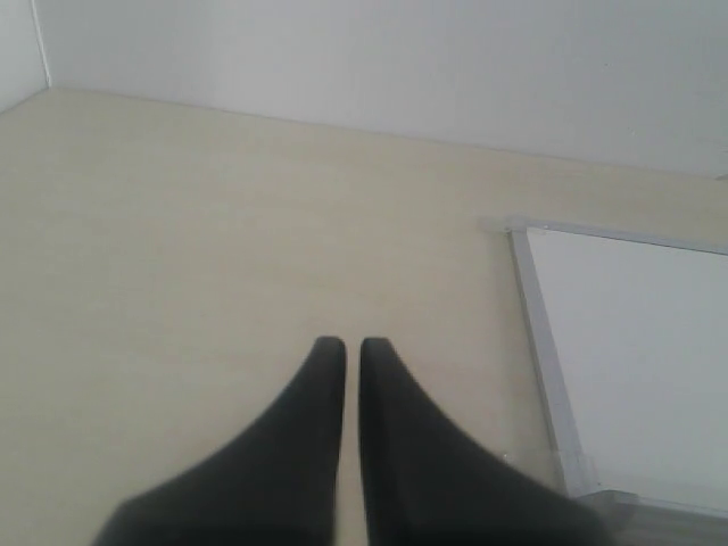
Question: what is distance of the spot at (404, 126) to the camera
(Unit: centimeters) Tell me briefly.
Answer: 66.5 centimetres, roughly.

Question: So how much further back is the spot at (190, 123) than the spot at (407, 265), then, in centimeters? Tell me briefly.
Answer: Roughly 19.2 centimetres.

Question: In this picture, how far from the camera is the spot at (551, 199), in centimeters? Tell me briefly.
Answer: About 57.5 centimetres.

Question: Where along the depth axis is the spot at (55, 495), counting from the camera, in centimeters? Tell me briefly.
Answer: About 26.9 centimetres from the camera.

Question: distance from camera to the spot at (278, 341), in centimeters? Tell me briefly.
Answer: I'd say 36.8 centimetres.

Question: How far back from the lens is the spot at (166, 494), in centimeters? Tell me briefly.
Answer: Approximately 6.3 centimetres.

